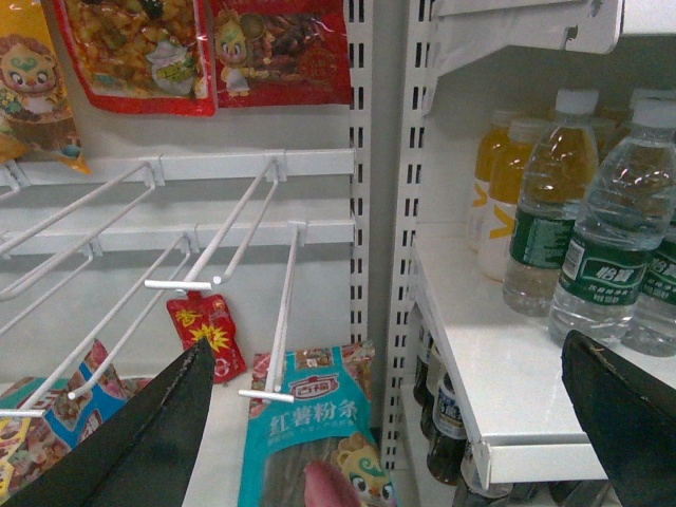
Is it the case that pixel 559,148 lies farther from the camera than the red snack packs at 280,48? no
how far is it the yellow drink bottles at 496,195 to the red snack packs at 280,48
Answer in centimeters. approximately 27.3cm
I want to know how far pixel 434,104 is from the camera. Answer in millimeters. approximately 521mm
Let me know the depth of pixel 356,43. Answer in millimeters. approximately 488mm
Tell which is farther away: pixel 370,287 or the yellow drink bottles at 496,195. pixel 370,287
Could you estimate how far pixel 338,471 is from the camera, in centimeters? approximately 49.9cm
